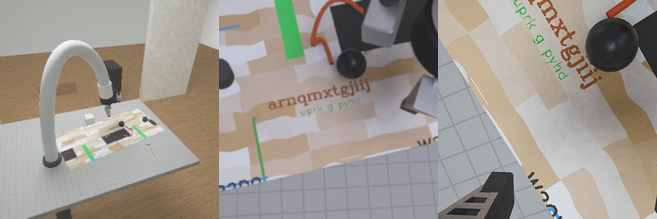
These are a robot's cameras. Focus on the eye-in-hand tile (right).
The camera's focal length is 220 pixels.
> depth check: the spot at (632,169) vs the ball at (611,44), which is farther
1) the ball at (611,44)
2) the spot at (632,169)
2
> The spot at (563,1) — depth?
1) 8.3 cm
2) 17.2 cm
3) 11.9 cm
2
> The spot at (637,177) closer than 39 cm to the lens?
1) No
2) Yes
2
